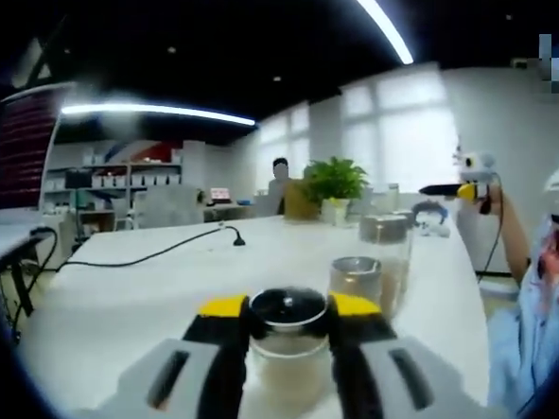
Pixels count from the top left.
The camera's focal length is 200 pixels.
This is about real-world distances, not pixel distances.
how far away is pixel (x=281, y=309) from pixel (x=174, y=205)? 5.1 feet.
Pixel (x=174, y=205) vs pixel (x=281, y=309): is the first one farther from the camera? Yes.
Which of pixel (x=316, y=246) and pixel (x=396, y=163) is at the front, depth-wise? Pixel (x=316, y=246).
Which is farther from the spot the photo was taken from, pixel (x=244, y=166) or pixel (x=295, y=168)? Pixel (x=244, y=166).
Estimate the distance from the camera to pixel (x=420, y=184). 6.5 feet.
